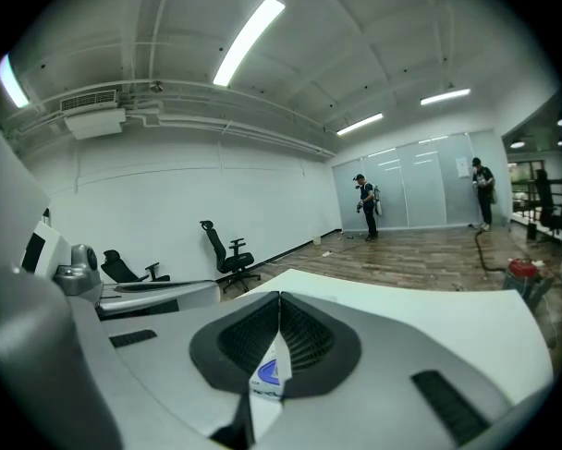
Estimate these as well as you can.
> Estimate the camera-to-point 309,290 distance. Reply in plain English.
The camera is separated from point 309,290 by 0.45 m.
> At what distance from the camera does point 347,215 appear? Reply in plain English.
Point 347,215 is at a depth of 4.42 m.
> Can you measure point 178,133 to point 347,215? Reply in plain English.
The vector from point 178,133 to point 347,215 has a length of 4.93 m.
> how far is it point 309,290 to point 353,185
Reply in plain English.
The straight-line distance between point 309,290 and point 353,185 is 4.51 m.
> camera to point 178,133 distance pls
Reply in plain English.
In camera coordinates, point 178,133 has a depth of 1.88 m.
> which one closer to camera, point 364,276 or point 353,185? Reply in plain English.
Between point 353,185 and point 364,276, the nearer to the camera turns out to be point 364,276.
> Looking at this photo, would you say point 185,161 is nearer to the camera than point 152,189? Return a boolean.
false
